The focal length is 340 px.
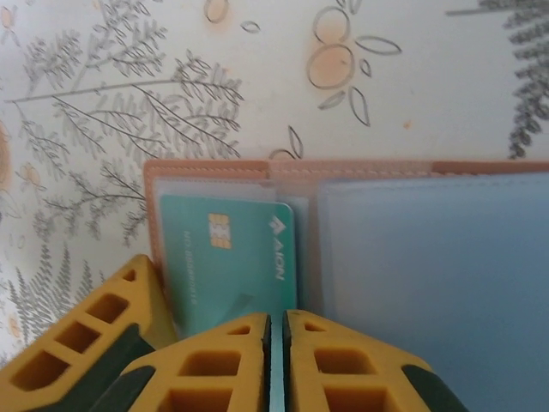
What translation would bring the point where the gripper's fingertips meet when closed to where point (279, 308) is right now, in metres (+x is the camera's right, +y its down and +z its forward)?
(0.001, -0.003, 0.009)

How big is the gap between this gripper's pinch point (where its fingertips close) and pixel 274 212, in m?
0.032

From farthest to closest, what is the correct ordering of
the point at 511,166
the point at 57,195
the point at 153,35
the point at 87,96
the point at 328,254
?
the point at 57,195, the point at 87,96, the point at 153,35, the point at 328,254, the point at 511,166

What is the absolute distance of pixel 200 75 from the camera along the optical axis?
0.111 metres

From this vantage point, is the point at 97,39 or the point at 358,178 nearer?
the point at 358,178

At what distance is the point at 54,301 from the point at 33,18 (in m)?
0.148

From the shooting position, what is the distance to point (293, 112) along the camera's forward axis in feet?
0.316

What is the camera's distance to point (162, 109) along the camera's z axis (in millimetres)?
122

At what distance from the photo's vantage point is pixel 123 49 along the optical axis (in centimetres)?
12.7

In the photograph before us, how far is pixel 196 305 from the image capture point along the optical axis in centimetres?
12.0

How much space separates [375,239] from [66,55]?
150 mm

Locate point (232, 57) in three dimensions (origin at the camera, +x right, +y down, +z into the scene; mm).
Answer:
(-13, -45, 103)

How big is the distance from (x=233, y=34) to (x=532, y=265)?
98 mm

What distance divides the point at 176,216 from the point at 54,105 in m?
0.095

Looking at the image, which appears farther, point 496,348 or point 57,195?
point 57,195

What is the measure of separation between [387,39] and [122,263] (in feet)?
0.451

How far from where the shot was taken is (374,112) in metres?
0.085

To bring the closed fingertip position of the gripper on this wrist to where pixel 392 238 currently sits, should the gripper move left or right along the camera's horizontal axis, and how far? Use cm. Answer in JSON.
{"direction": "right", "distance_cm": 2.9}

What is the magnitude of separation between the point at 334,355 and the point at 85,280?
150 millimetres

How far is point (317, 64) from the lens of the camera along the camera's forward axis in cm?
9.0

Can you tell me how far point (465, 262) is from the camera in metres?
0.079

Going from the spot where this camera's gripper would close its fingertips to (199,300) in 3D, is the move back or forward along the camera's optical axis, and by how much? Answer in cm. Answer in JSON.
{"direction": "forward", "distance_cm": 2.5}

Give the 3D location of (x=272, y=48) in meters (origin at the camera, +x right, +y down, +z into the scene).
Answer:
(-0.001, -0.045, 0.096)

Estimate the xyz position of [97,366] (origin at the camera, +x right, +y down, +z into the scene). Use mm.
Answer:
(-47, 42, 88)

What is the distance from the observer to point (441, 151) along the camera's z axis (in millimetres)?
79

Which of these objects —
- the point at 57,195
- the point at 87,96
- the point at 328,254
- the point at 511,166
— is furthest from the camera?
the point at 57,195

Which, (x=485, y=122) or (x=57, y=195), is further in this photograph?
(x=57, y=195)
